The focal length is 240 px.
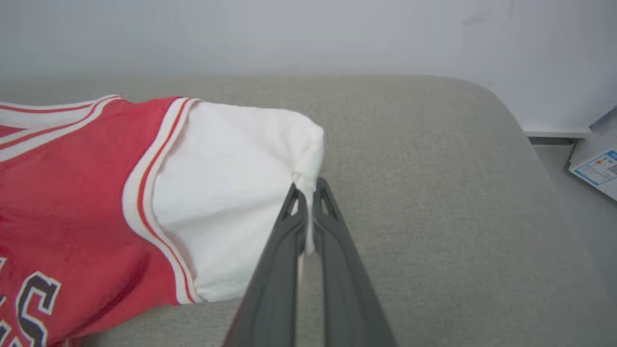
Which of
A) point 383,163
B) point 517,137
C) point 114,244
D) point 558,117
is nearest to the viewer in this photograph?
point 114,244

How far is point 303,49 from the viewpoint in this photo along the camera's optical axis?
0.470 meters

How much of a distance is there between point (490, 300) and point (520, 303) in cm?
2.7

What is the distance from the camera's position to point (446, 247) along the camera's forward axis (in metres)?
0.214

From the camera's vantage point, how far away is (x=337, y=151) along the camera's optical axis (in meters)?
0.267

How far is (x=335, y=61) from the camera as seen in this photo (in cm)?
48.7

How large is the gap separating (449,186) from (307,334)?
7.83 inches

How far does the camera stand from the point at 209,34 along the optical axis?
0.447 metres

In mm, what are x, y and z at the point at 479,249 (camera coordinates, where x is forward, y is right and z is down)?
(213, 160, 74)

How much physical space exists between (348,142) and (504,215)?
0.580ft

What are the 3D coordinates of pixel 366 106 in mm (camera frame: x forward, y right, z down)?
(312, 78, -84)

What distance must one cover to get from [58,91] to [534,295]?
657 millimetres

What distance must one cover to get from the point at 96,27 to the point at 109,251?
0.521m

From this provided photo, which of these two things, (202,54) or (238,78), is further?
(202,54)

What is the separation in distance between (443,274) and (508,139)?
0.209 meters

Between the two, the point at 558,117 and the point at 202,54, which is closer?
the point at 202,54

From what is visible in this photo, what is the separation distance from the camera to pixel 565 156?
0.669 m

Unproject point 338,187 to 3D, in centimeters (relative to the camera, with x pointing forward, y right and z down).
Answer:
(24.2, 3.2, 1.8)

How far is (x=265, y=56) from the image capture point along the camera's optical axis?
1.582 ft

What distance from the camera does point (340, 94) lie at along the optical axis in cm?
32.8

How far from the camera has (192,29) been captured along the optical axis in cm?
43.9

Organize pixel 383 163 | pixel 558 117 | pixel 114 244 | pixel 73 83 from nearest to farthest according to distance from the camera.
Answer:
pixel 114 244 → pixel 383 163 → pixel 73 83 → pixel 558 117

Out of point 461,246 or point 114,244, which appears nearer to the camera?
point 114,244
